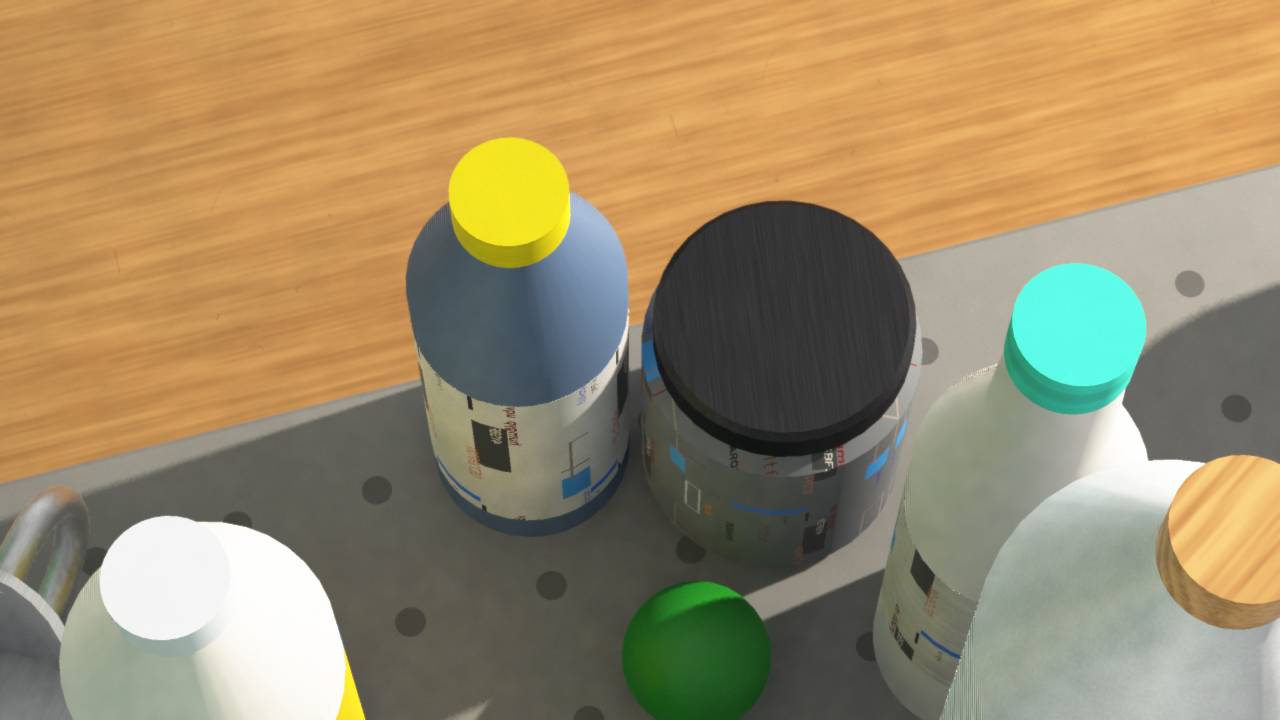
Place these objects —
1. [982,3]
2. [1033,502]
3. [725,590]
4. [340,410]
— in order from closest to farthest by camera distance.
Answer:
1. [1033,502]
2. [725,590]
3. [340,410]
4. [982,3]

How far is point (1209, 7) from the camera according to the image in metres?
1.864

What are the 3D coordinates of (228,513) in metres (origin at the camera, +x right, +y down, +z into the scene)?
(-0.123, 0.046, 0.912)

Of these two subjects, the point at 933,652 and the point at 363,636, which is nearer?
the point at 933,652

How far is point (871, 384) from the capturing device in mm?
819

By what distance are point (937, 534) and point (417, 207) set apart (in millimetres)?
1077

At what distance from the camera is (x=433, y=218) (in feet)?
2.656

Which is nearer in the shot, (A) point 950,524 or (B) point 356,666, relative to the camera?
(A) point 950,524

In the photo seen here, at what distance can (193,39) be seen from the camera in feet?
6.087

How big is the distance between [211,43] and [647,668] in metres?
1.068

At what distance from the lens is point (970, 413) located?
2.431 feet

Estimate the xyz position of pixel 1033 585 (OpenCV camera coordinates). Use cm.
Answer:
(8.2, 4.7, 64.0)

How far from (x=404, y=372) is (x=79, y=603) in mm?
1016

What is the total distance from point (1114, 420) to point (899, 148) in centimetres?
112.0

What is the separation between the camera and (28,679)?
88.8 centimetres

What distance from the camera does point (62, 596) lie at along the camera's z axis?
0.877 m

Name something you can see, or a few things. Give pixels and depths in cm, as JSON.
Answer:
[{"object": "ball", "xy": [696, 653], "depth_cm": 85.1}]

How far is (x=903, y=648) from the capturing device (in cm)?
85.2
